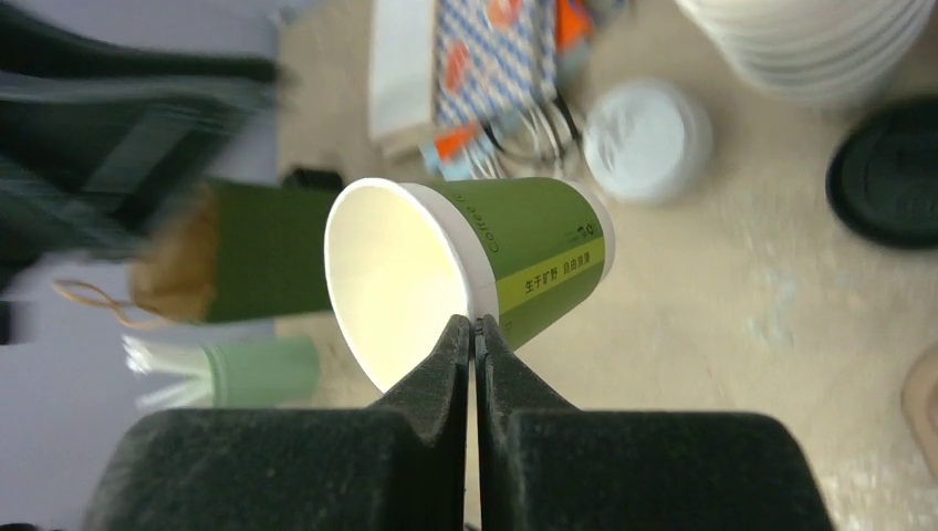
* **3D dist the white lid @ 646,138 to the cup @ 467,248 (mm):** 268
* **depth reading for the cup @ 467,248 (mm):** 146
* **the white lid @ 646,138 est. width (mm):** 93
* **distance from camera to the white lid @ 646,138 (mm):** 360
